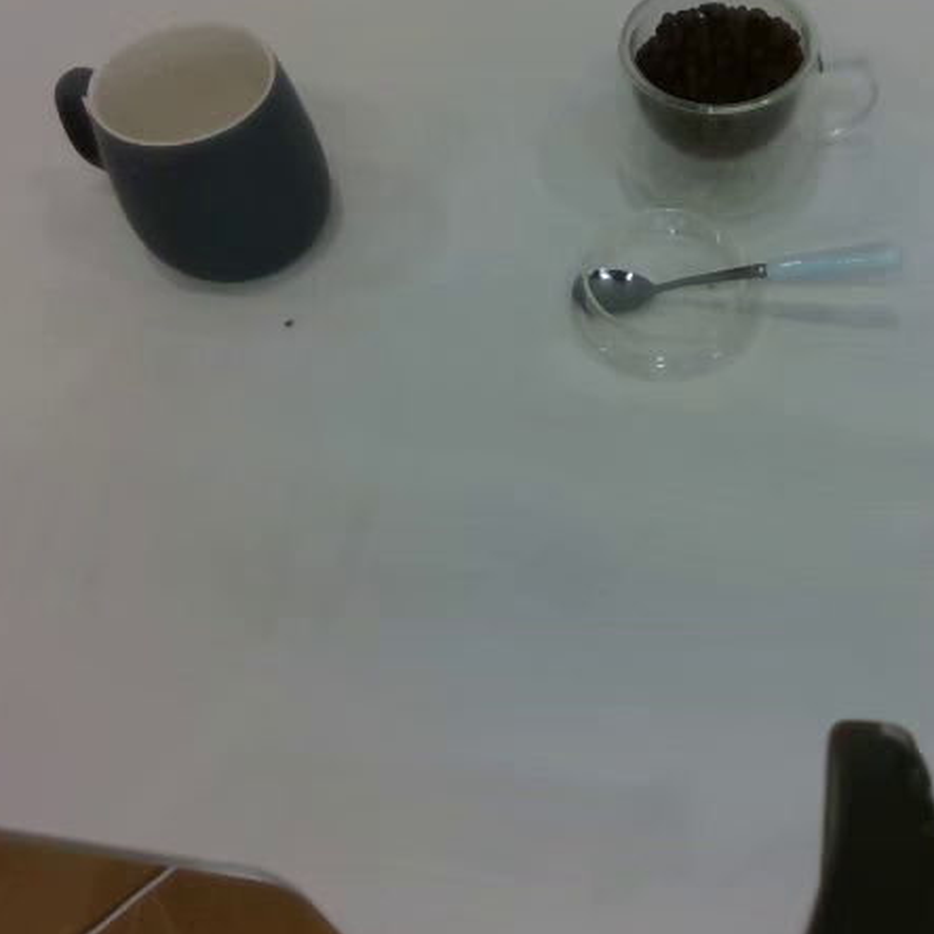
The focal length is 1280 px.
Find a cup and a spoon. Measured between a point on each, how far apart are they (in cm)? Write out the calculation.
Cup: at (205, 154), depth: about 53.3 cm
Spoon: at (734, 277), depth: about 59.9 cm
Gap in the image plane: about 22.7 cm
Depth gap = 59.9 - 53.3 = 6.6 cm
Straight-line distance = sqrt(gap in the image plane^2 + depth gap^2) = sqrt(22.7^2 + 6.6^2) = 23.6 cm
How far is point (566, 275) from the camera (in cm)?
60.5
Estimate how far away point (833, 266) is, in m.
0.601
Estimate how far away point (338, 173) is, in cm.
64.7
